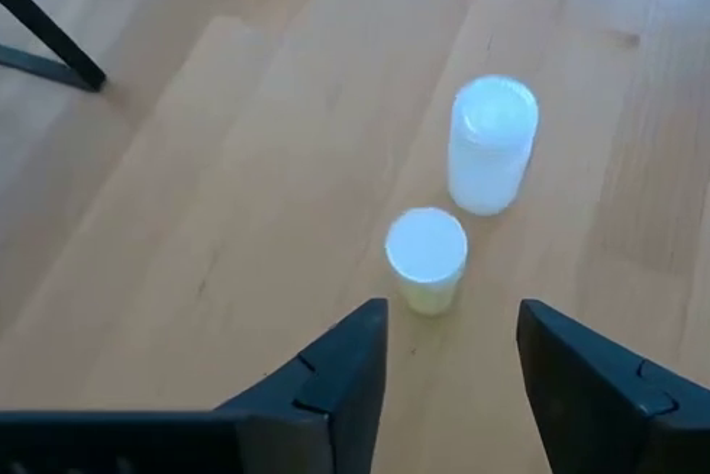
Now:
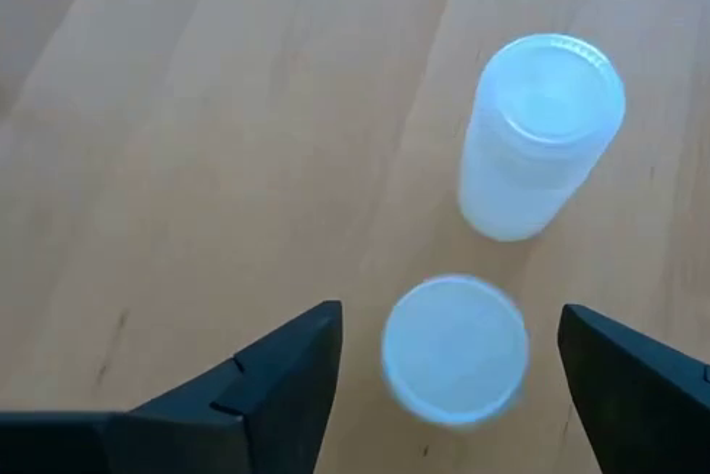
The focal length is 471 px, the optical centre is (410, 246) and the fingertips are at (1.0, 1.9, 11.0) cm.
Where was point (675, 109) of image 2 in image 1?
[608, 127]
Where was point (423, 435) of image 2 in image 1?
[413, 340]
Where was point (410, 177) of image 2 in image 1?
[417, 173]
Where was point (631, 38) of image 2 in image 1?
[579, 80]
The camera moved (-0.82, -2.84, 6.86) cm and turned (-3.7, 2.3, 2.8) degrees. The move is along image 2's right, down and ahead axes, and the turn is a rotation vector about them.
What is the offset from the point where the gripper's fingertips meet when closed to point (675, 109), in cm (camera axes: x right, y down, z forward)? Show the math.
In image 1: (608, 127)
Lens distortion: small
Corrected for the turn = (608, 127) rotated by (3.7, -2.3, -2.8) degrees = (583, 87)
Shift in x = 583 - 675 = -92 px
Pixels from centre = 583 - 410 = 173 px
Depth = (focal length * move right - pixels from centre * move ahead) / shift = (471 * (-0.82) - 173 * 6.86) / (-92) = (-386.22 - 1186.78) / (-92) = -1573 / (-92) = 17.1 cm
Right of the camera: about 9.7 cm
Down from the camera: about -5.1 cm
From the fingertips = (right, down, depth) - fingertips = (9.7, -5.1, 17.1) - (1.0, 1.9, 11.0) = (8.7, -7.0, 6.1) cm
Between the fingers? no
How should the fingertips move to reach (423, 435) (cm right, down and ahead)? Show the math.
In image 1: (413, 340)
Lens distortion: small
Corrected for the turn = (413, 340) rotated by (3.7, -2.3, -2.8) degrees = (398, 309)
Shift in y = 309 - 435 = -126 px
Pixels from centre = 309 - 246 = 63 px
Depth = (focal length * move down - pixels from centre * move ahead) / shift = (471 * (-2.84) - 63 * 6.86) / (-126) = (-1337.64 - 432.18) / (-126) = -1769.82 / (-126) = 14.0 cm
Right of the camera = (x - centre x) * depth / focal length = (423 - 410) * 14.0 / 471 = 0.4 cm
Down from the camera = (y - centre y) * depth / focal length = (435 - 246) * 14.0 / 471 = 5.6 cm
From the fingertips = (right, down, depth) - fingertips = (0.4, 5.6, 14.0) - (1.0, 1.9, 11.0) = (-0.6, 3.7, 3.0) cm
Between the fingers? no
